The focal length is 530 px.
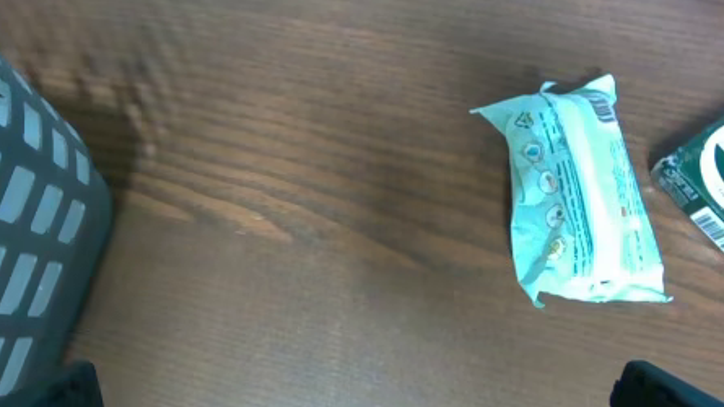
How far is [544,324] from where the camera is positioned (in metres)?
0.275

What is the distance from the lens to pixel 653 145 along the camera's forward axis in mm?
299

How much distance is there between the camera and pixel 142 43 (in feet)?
1.134

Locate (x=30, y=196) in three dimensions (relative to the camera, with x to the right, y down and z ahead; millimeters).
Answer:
(-138, -3, 217)

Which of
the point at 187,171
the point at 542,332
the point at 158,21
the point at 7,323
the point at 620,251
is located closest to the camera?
the point at 7,323

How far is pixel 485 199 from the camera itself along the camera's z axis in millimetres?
297

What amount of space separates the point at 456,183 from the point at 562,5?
0.135m

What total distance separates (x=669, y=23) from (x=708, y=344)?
0.188 metres

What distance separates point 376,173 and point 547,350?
0.132 meters

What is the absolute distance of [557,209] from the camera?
26.0 centimetres

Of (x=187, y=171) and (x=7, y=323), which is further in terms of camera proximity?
(x=187, y=171)

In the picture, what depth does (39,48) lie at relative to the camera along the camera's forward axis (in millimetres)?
351

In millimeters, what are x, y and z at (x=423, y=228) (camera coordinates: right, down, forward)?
(34, 14, 295)

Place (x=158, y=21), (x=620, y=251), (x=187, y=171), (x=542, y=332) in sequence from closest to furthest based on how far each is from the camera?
(x=620, y=251) < (x=542, y=332) < (x=187, y=171) < (x=158, y=21)

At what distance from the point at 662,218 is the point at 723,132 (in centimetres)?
5.2

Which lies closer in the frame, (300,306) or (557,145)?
(557,145)

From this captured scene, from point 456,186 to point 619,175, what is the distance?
83mm

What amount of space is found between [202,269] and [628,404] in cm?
25.0

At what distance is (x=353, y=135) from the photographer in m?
0.315

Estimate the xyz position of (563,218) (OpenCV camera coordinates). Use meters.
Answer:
(0.098, 0.007, 0.257)

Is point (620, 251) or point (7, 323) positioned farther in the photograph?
point (620, 251)

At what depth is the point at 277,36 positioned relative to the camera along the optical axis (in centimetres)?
33.9

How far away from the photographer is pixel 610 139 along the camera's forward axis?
264mm
